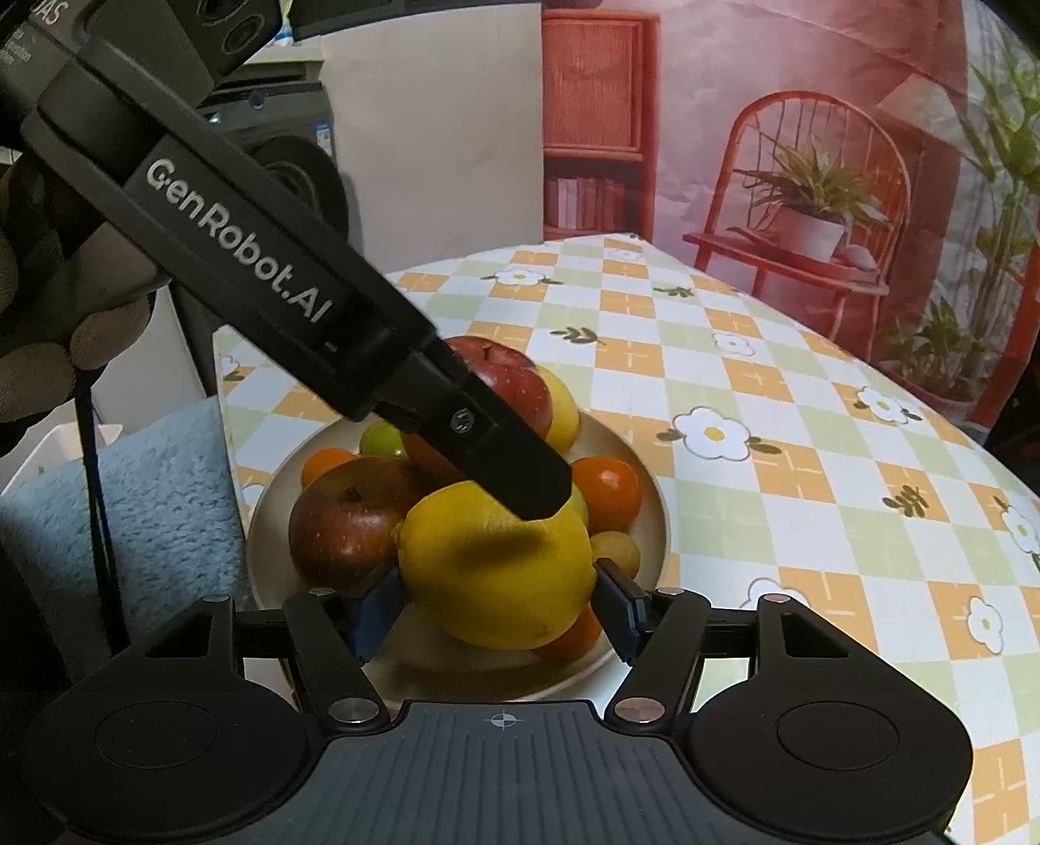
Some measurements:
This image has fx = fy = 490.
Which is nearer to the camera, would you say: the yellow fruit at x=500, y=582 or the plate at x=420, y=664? the yellow fruit
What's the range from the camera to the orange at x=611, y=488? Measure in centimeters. 21.4 cm
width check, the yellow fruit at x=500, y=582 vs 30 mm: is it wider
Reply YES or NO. YES
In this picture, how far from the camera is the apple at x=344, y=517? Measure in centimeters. 18.0 cm
